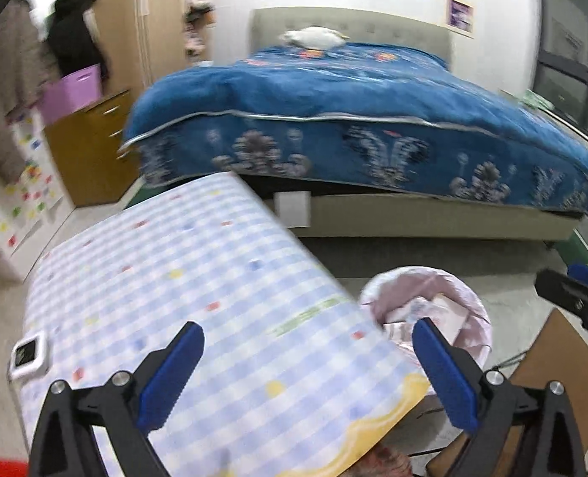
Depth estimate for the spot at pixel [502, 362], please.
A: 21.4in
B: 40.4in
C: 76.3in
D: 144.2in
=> A
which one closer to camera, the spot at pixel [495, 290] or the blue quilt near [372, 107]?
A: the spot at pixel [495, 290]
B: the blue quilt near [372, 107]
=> B
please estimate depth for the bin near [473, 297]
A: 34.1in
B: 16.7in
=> B
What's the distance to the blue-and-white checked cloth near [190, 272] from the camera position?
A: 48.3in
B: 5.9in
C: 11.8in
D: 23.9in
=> C
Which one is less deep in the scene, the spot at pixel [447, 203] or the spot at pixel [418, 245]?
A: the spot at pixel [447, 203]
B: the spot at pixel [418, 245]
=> A
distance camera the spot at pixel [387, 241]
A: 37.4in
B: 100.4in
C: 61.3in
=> A
